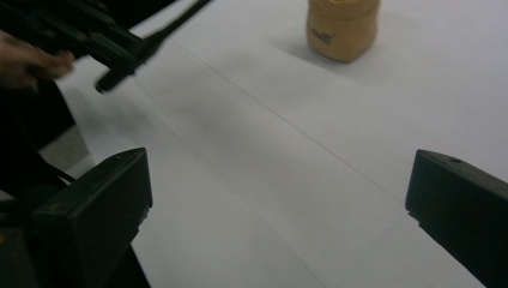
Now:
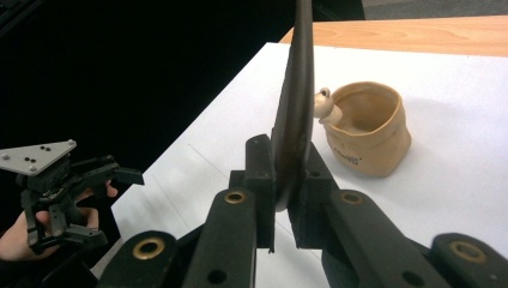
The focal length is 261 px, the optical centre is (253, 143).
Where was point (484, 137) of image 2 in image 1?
[431, 42]
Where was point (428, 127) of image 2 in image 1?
[390, 32]
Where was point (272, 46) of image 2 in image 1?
out of view
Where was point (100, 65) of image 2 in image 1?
out of view
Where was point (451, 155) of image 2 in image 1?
[403, 52]
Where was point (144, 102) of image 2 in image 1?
out of view
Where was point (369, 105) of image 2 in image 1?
out of view
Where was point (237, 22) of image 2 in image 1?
out of view
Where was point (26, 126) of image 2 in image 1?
out of view
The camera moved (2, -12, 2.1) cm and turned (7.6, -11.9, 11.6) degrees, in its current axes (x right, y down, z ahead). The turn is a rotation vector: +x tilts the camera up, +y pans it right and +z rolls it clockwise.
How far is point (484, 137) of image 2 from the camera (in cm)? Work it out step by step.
Same point in image 1: (431, 42)
Lens distortion: small
Without the rotation = (431, 42) rotated by (-7.6, 11.9, -11.6) degrees = (485, 24)
Shift in y = 24 - 137 = -113 px
Pixels from centre = 24 - 143 = -119 px
Depth = (focal length * move down - pixels from centre * move ahead) / shift = (261 * (-12) - (-119) * 2.1) / (-113) = (-3132 - (-249.9)) / (-113) = -2882.1 / (-113) = 25.5 cm
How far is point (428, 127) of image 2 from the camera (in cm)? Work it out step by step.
Same point in image 1: (390, 32)
Lens distortion: small
Without the rotation = (390, 32) rotated by (-7.6, 11.9, -11.6) degrees = (432, 27)
Shift in y = 27 - 127 = -100 px
Pixels from centre = 27 - 143 = -116 px
Depth = (focal length * move down - pixels from centre * move ahead) / shift = (261 * (-12) - (-116) * 2.1) / (-100) = (-3132 - (-243.6)) / (-100) = -2888.4 / (-100) = 28.9 cm
